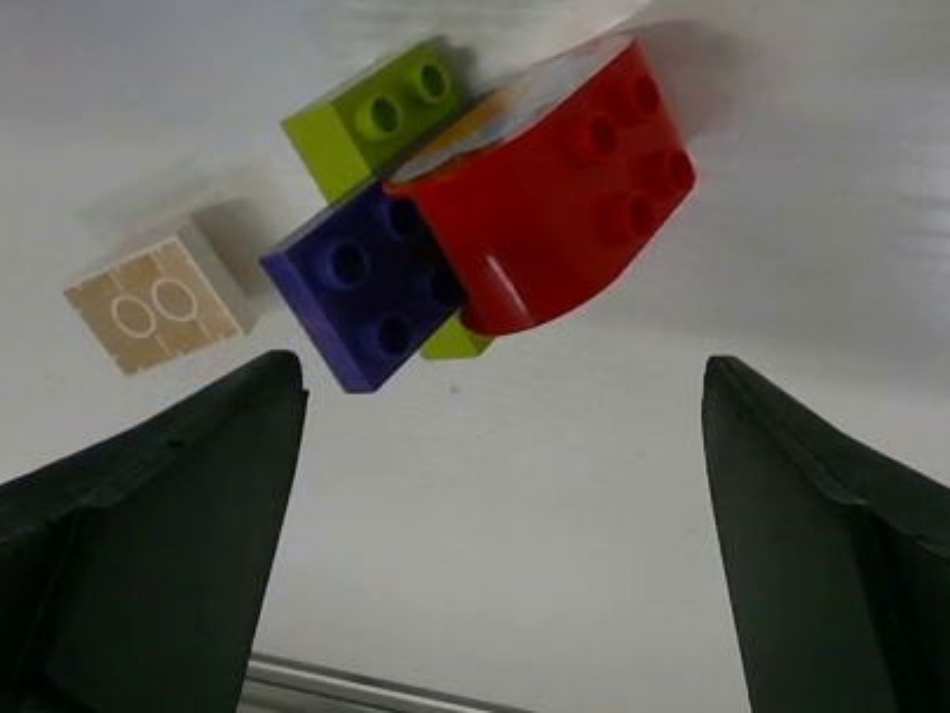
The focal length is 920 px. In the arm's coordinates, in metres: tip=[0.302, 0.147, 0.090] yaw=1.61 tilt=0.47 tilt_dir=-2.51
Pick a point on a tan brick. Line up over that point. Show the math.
Tan brick: at (155, 301)
Where the gripper would land: (525, 325)
Offset right in the image ≈ -0.112 m
Offset up in the image ≈ -0.036 m (as if seen from straight overhead; perspective puts the point's pixel above the landing spot)
Image right, in the arm's axes = (cos(yaw), sin(yaw)) = (cos(1.61), sin(1.61)) = (-0.039, 0.999)
Image up, in the arm's axes = (-sin(yaw), cos(yaw)) = (-0.999, -0.039)
Move = offset right · image right + offset up · image up = -0.112 · (-0.039, 0.999) + (-0.036) · (-0.999, -0.039) = (0.040, -0.110) m
Goal = tip + move = (0.302, 0.147) + (0.040, -0.110) = (0.342, 0.037) m
Distance to move = √(0.040² + (-0.110)²) = 0.117 m
Lined up to begin with (within 0.02 m)? 0.117 ≥ 0.02, so no
